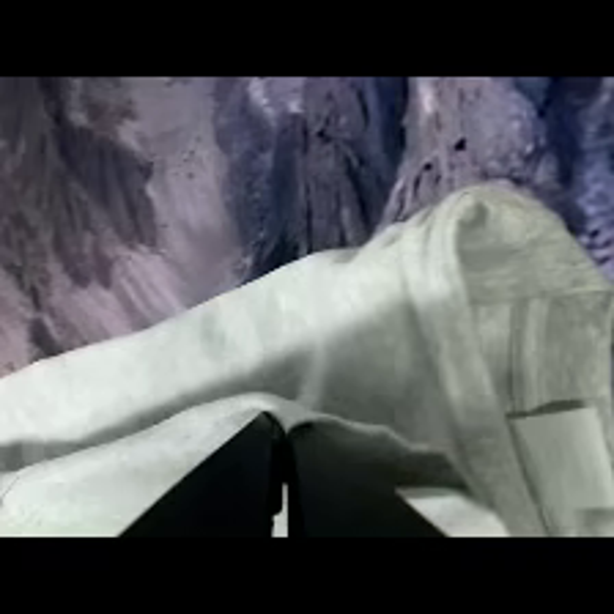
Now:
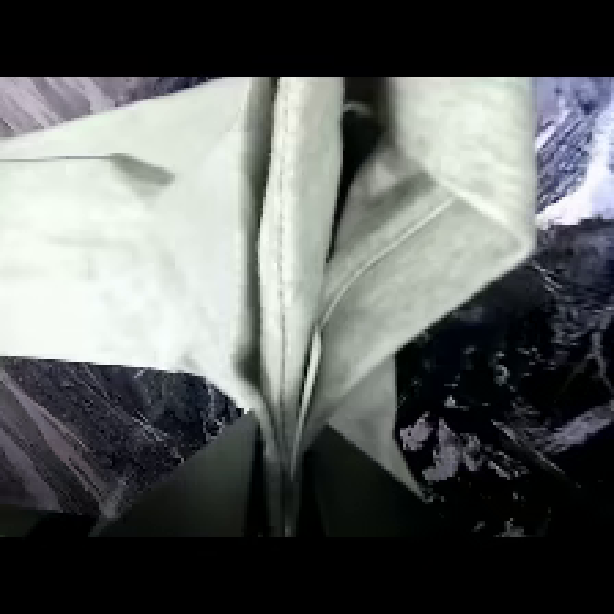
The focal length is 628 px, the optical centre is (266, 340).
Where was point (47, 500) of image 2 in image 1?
out of view
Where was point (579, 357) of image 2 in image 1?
out of view
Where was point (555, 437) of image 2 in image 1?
out of view
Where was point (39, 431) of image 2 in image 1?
out of view
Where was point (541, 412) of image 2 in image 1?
out of view
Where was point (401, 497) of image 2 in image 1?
on the gripper
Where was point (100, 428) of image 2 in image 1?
out of view
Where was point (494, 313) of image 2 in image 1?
out of view
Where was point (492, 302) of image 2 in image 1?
out of view
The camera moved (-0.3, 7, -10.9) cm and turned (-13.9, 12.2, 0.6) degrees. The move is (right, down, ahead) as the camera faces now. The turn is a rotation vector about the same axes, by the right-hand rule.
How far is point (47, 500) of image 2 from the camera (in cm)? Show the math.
In image 1: out of view, so can't triangulate
Depth ≈ 61.5 cm
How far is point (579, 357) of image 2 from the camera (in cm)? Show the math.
In image 1: out of view, so can't triangulate
Depth ≈ 34.6 cm
